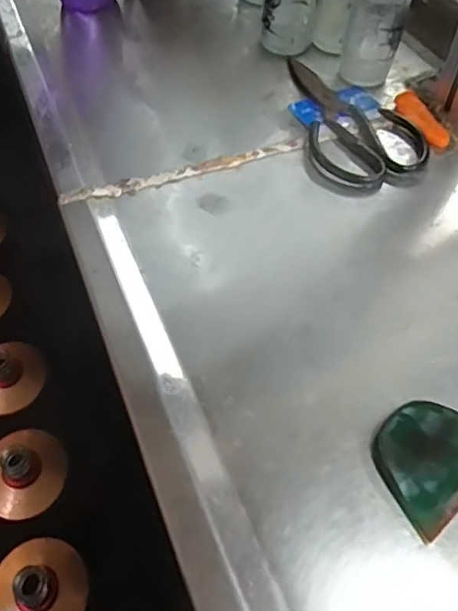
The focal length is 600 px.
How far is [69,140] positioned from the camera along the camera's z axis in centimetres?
54.2

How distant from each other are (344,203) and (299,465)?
0.792 ft

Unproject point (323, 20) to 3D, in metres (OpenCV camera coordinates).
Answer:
(0.106, -0.319, 0.650)

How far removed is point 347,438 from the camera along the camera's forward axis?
0.39m

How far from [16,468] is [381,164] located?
416 millimetres

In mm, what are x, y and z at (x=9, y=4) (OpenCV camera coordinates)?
(-271, -372, 682)

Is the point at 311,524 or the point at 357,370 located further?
the point at 357,370

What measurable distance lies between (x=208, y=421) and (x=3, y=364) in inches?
11.06

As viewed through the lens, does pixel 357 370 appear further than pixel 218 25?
No

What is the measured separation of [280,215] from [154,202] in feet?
0.35

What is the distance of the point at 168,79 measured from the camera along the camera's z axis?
0.66 m

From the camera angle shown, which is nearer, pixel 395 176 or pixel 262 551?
pixel 262 551

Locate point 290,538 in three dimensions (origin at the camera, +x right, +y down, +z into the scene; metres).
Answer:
(0.033, 0.128, 0.354)

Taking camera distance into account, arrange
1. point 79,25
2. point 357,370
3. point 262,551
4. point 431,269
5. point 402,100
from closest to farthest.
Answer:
1. point 262,551
2. point 357,370
3. point 431,269
4. point 402,100
5. point 79,25

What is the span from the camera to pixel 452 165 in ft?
1.80

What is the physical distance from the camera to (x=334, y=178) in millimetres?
532

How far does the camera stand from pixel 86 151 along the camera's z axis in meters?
0.55

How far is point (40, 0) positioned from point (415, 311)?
591 mm

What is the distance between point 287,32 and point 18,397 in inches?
19.02

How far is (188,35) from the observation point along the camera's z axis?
691mm

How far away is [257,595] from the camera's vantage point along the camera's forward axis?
0.33 m

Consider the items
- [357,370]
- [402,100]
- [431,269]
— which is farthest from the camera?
[402,100]

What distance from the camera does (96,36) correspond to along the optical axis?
670 millimetres
